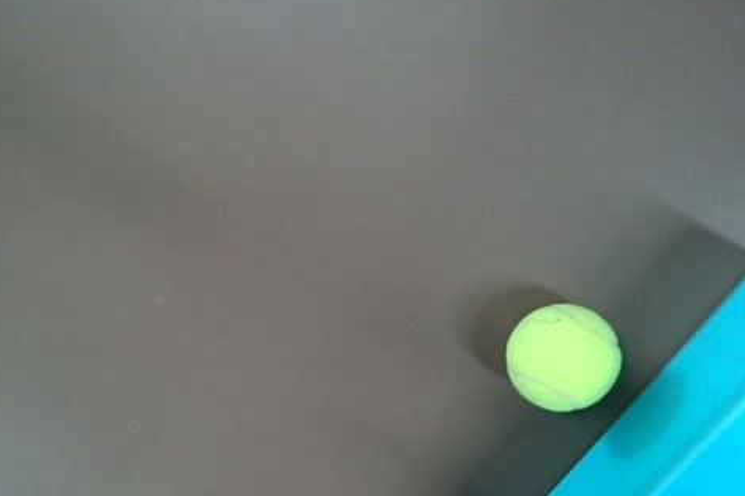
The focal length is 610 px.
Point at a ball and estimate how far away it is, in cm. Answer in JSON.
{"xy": [565, 359], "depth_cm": 36.6}
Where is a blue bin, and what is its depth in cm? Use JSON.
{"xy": [701, 492], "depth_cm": 42.3}
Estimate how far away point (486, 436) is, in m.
0.44
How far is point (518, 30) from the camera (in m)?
0.36
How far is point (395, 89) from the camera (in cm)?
38.6
